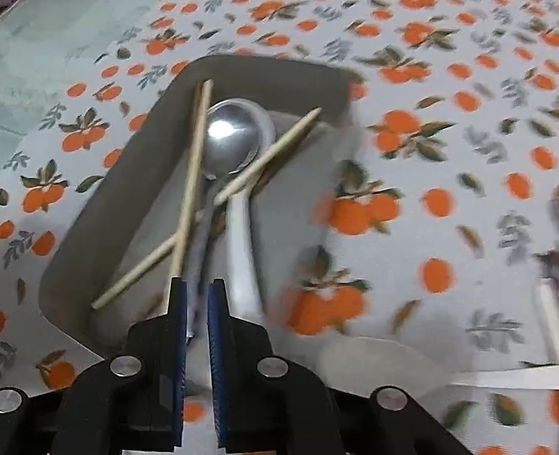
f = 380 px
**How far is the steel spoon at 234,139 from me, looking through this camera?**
24.7 centimeters.

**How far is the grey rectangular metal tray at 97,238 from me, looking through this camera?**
20.9 centimeters.

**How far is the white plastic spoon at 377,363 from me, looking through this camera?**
18.8 centimeters.

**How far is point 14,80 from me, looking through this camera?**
40.8 centimeters.

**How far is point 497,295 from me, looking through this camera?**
19.8 centimeters.

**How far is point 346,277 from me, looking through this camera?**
21.7 centimeters.

